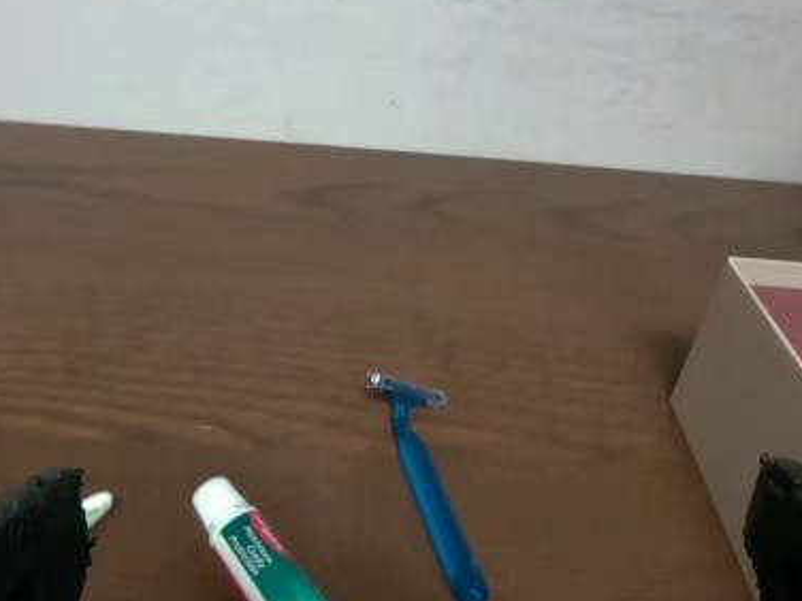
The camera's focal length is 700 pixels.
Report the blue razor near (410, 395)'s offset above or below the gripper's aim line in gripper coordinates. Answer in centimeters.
Shift 14.6 cm down.
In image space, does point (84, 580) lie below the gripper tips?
Yes.
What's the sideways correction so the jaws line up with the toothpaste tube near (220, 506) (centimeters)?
From here, 7.0 cm to the left.
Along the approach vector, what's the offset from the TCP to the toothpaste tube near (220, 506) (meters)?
Close to 0.124 m.
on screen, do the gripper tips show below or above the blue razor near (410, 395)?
The gripper tips appear below the blue razor near (410, 395) in the image.
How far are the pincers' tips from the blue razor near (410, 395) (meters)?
Distance is 0.258 m.
